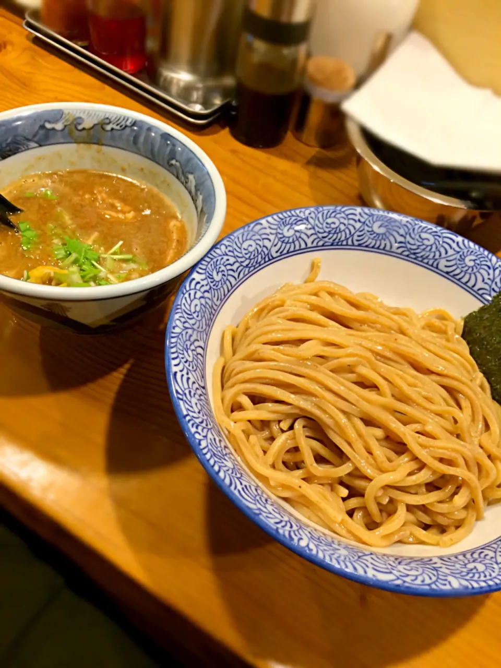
Operator: Is the dark liquid bottle at 262,116 further away from the camera than the shredded vegetable garnish at 85,265?
Robot: Yes.
Operator: How long would a straight line from the shredded vegetable garnish at 85,265 to pixel 48,453 be (millimeters)?
Robot: 118
Operator: How far back from the lens is the pepper shaker (millimeters)?
Robot: 685
Operator: How much extra distance from the camera does the stainless steel tray at 123,76 have compared with the stainless steel container at 407,192 (millimeters)?
Robot: 127
Operator: Distance from the pepper shaker at 323,102 to the stainless steel container at 407,192 (millimeters)?
Robot: 153
Operator: Work out which of pixel 28,44 and pixel 2,380 is closer to the camera.
Robot: pixel 2,380
Operator: what's the real distance the dark liquid bottle at 262,116 to the stainless steel tray at 123,76
(Unit: millimeters)
Robot: 143
